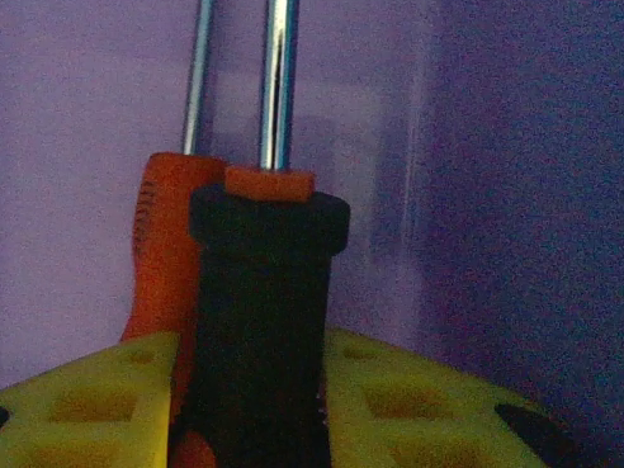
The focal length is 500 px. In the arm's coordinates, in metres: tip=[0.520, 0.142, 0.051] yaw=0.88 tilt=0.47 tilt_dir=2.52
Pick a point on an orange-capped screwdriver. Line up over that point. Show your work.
Orange-capped screwdriver: pixel (264, 278)
Spot straight below the gripper: (247, 353)
Gap right in the image ≈ 0.003 m
Gap up in the image ≈ 0.020 m
Image right, in the arm's axes = (cos(yaw), sin(yaw)) = (cos(0.88), sin(0.88)) = (0.637, 0.771)
Image up, in the arm's axes = (-sin(yaw), cos(yaw)) = (-0.771, 0.637)
Move = gap right × image right + gap up × image up = 0.003 × (0.637, 0.771) + 0.020 × (-0.771, 0.637) = (-0.014, 0.015) m
Goal = tip + move = (0.520, 0.142) + (-0.014, 0.015) = (0.506, 0.157) m
Distance to move = √((-0.014)² + 0.015²) = 0.021 m
Lined up before moving (within 0.02 m)? 0.021 ≥ 0.02, so no
